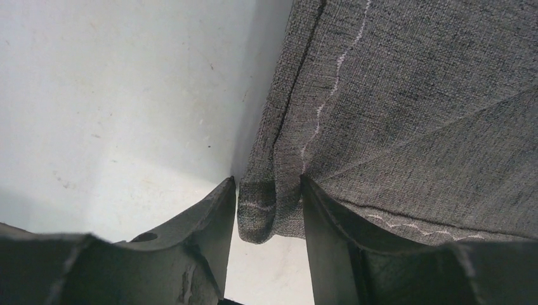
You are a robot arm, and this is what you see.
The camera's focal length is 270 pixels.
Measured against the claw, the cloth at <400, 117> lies right.
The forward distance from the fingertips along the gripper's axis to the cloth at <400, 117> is 1.5 centimetres.
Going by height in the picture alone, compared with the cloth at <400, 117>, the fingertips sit lower.
